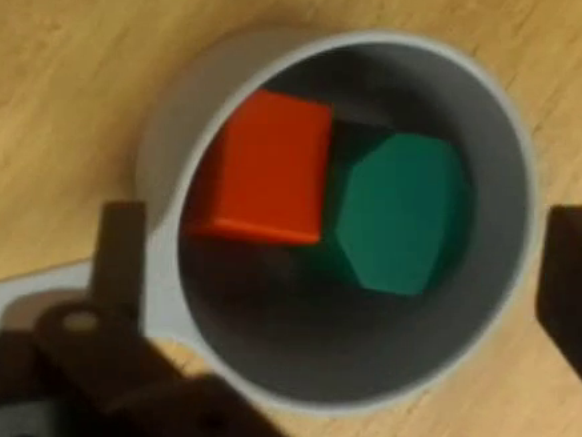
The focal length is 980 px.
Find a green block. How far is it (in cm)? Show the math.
Pixel: (401, 196)
Edge pixels: (379, 290), (412, 134)
Size in the image = √((412 - 379)² + (290 - 134)²) = 159 px
Physical size ≈ 3.7 cm
Distance from the camera = focal length · physical size / size in the image = 980 · 3.7 / 159 = 22.8 cm
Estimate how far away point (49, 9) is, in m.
0.24
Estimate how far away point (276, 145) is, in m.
0.22
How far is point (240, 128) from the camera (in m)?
0.21
